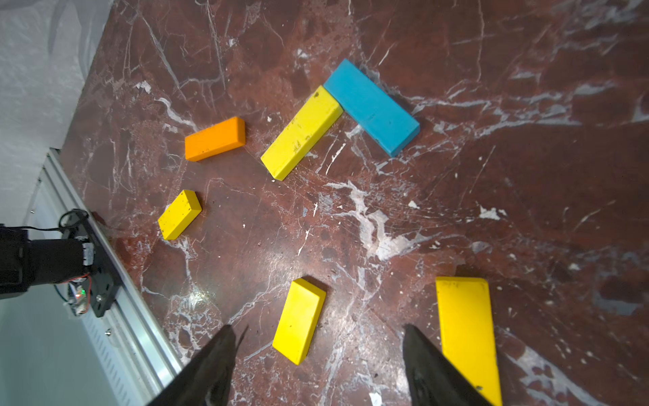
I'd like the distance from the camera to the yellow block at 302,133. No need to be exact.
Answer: approximately 22 cm
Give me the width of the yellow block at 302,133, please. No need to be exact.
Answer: approximately 3 cm
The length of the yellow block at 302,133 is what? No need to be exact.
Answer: approximately 9 cm
